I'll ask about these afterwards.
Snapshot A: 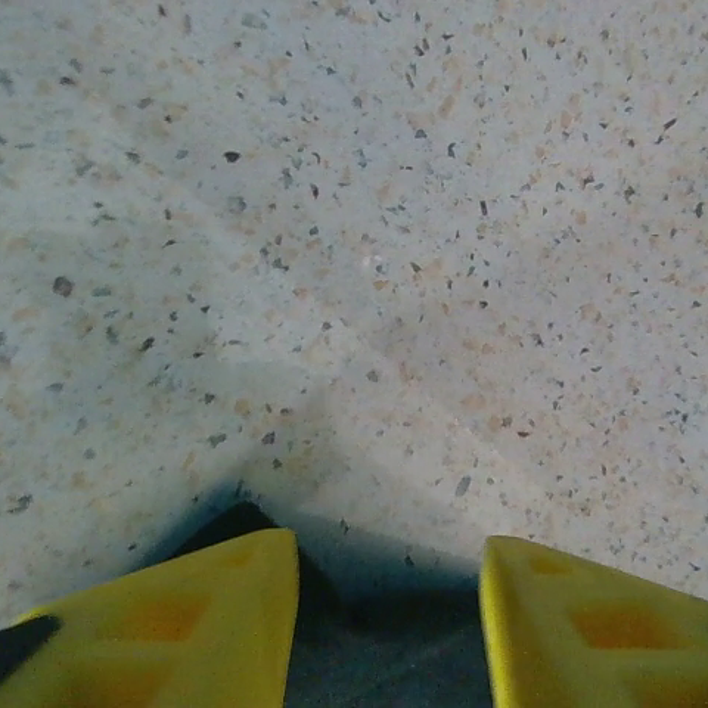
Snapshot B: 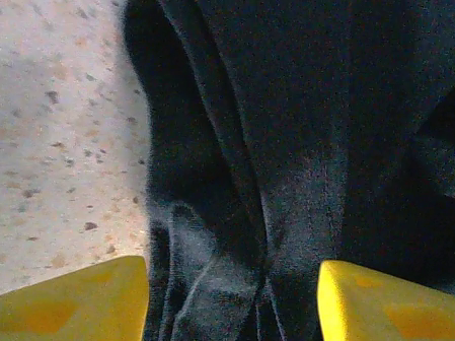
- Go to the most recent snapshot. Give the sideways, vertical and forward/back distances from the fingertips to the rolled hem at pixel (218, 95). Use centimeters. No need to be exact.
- 0 centimeters left, 4 centimeters up, 3 centimeters forward
